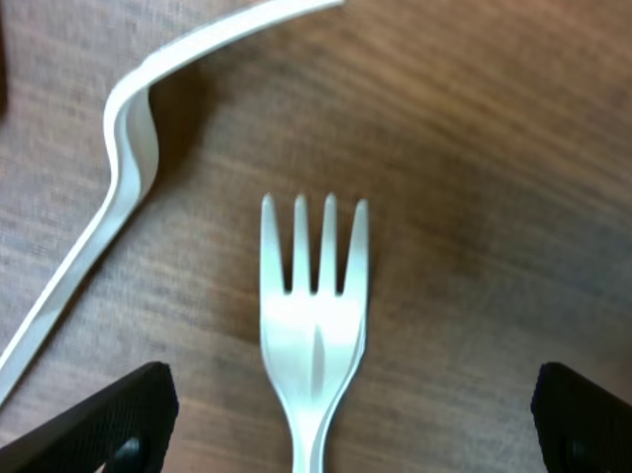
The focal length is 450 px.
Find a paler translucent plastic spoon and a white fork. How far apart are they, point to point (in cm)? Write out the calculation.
Paler translucent plastic spoon: at (130, 132), depth ≈ 9.5 cm
White fork: at (313, 322), depth ≈ 11.2 cm
Gap in the image plane ≈ 5.8 cm
Depth gap = 11.2 − 9.5 = 1.7 cm
Distance = √(gap in the image plane² + depth gap²) = √(5.8² + 1.7²) = 6.0 cm
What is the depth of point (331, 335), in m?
0.113
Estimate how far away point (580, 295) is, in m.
0.118
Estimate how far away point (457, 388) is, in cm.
12.4
